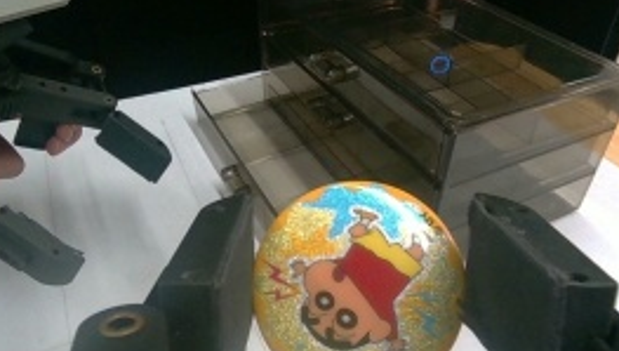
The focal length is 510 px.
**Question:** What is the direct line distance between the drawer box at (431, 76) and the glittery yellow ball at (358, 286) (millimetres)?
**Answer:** 349 millimeters or so.

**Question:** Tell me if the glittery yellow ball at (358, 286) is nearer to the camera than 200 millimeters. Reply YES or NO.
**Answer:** YES

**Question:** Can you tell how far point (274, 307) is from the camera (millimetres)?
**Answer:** 85 millimeters or so.

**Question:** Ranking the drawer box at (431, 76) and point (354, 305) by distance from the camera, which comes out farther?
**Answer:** The drawer box at (431, 76) is more distant.

